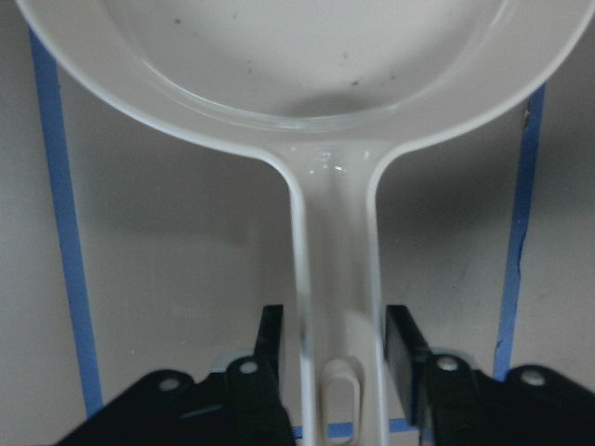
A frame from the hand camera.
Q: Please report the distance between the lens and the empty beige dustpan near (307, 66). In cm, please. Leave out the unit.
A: 20.4
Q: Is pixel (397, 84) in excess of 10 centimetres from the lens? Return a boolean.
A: true
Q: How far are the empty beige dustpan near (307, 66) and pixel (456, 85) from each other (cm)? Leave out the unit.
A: 6.8
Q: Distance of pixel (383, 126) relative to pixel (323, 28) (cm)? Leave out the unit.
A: 5.9
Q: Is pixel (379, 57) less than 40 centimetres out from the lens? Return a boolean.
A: true
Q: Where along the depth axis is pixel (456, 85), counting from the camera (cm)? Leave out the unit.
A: 19.1
